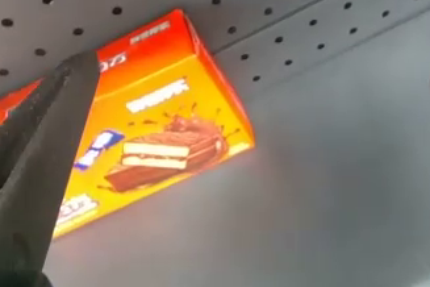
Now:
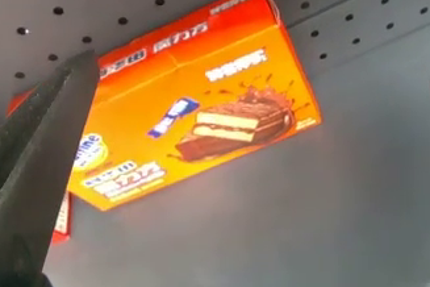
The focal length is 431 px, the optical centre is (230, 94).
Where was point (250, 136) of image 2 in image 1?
[182, 163]
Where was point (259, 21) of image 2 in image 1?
[180, 50]
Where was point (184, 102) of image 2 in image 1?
[108, 133]
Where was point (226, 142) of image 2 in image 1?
[158, 171]
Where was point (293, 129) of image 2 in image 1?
[226, 155]
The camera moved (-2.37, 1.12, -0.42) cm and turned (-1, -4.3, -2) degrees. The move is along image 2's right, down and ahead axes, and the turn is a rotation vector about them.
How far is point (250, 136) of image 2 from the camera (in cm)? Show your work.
In image 1: (182, 163)
Lens distortion: small
Without the rotation = (182, 163) rotated by (1, 4.3, 2) degrees = (212, 154)
Shift in x = 212 − 250 = -38 px
Pixels from centre = 212 − 230 = -18 px
Depth = (focal length × move right − pixels from centre × move ahead) / shift = (431 × (-2.37) − (-18) × (-0.42)) / (-38) = (-1021.47 − 7.56) / (-38) = -1029.03 / (-38) = 27.1 cm
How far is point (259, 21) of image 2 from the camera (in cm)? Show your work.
In image 1: (180, 50)
Lens distortion: small
Without the rotation = (180, 50) rotated by (1, 4.3, 2) degrees = (214, 42)
Shift in x = 214 − 259 = -45 px
Pixels from centre = 214 − 230 = -16 px
Depth = (focal length × move right − pixels from centre × move ahead) / shift = (431 × (-2.37) − (-16) × (-0.42)) / (-45) = (-1021.47 − 6.72) / (-45) = -1028.19 / (-45) = 22.8 cm
